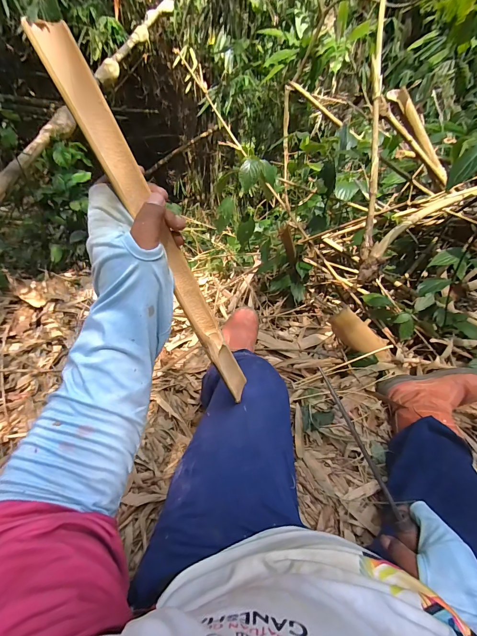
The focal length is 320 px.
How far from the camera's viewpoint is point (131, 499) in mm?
704

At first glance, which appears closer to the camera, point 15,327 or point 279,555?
point 279,555

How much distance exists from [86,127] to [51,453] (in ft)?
0.88

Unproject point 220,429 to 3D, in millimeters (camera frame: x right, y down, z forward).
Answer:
(-26, 164, 469)

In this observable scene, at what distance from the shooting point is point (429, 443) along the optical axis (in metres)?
0.69

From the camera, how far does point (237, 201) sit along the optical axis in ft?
3.74

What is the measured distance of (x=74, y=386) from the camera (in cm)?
28.6

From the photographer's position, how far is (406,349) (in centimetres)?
103.2

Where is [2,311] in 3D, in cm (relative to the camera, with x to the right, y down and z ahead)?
(-106.5, -3.1, 144.0)

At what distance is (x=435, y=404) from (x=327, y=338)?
0.38 m

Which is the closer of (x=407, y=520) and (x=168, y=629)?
(x=168, y=629)

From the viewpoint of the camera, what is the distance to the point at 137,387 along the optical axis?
11.90 inches

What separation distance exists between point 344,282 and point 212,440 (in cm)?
74.4

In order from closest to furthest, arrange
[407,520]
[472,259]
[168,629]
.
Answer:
[168,629] < [407,520] < [472,259]

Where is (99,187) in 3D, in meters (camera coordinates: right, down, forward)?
(-0.126, -0.118, 0.288)

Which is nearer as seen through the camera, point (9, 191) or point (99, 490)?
point (99, 490)

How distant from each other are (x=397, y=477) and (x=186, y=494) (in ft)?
1.60

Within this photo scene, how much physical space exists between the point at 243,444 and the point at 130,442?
194 millimetres

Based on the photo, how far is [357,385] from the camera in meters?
0.94

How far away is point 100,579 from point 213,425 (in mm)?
271

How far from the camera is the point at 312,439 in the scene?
863 mm

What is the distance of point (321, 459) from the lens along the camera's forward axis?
797 mm

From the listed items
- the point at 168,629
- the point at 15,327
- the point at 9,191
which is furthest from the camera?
the point at 9,191
